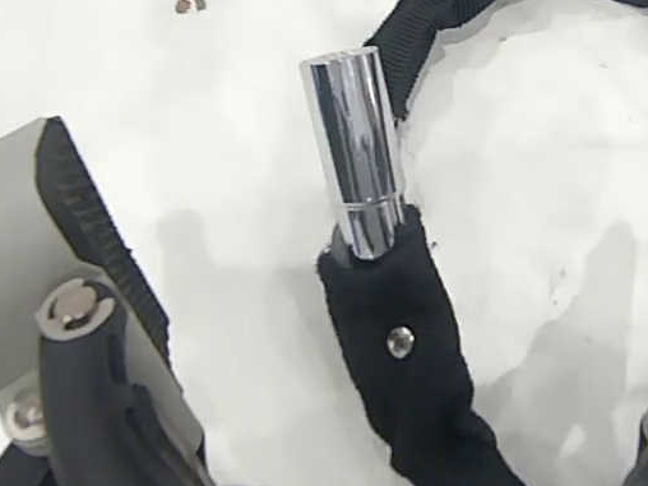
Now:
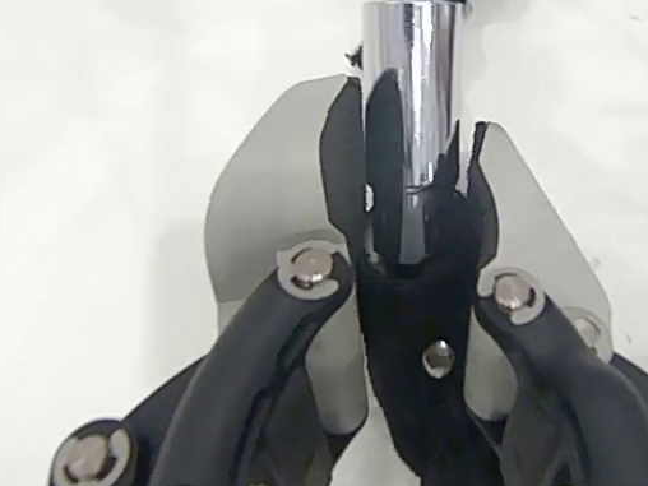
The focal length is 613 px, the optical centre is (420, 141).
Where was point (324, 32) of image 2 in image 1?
hidden
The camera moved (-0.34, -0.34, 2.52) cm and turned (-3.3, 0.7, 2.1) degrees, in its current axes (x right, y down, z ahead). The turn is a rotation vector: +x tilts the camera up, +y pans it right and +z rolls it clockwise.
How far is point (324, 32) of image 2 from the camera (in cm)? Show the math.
Same point in image 1: hidden, so can't triangulate
Depth by eye: about 15.3 cm
